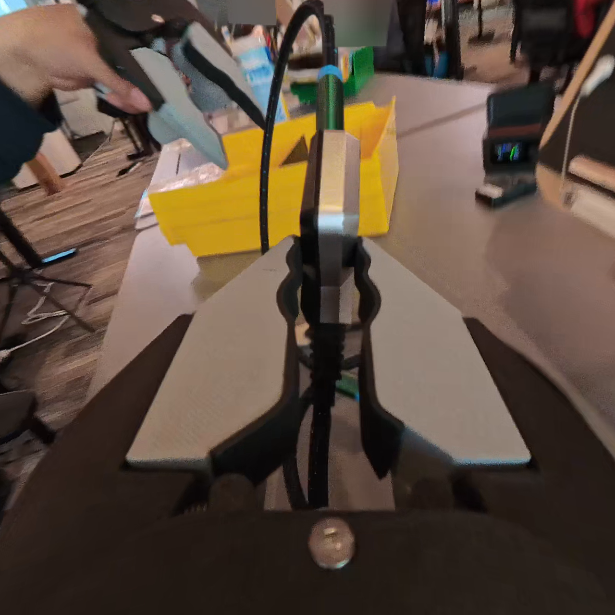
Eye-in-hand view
When you look at this picture and think about how far things are from the camera, which would you say is nearer, the point at (389, 317) or the point at (46, 272)?
point at (389, 317)

Give the depth of the point at (281, 451) relative to the camera. [centimetres] Roughly is fine. Digits only.
8

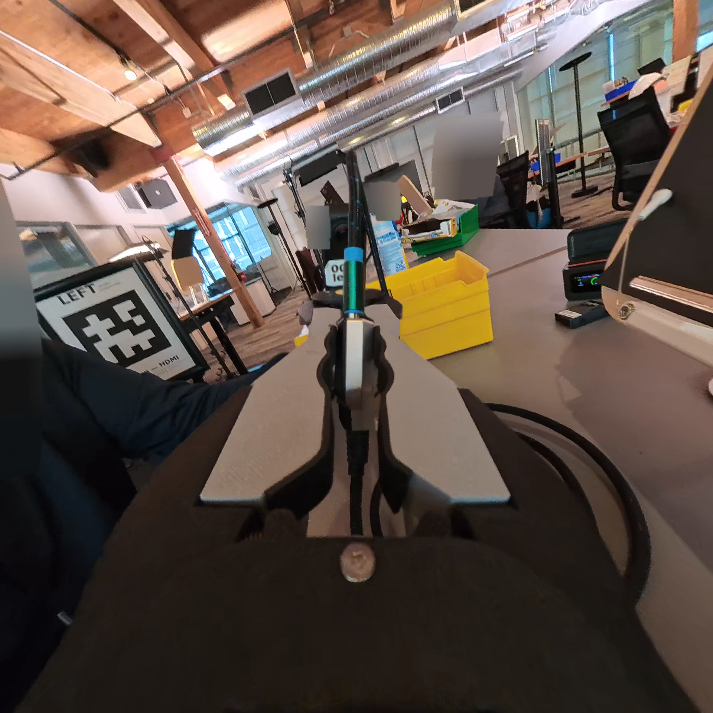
When you look at this picture and think about how far things are from the camera, which would you say is nearer, the point at (370, 409) or the point at (506, 287)?
point at (370, 409)

Give the depth of the point at (202, 114) relative to the camera. [centimetres] Roughly is fine. Digits only.
415

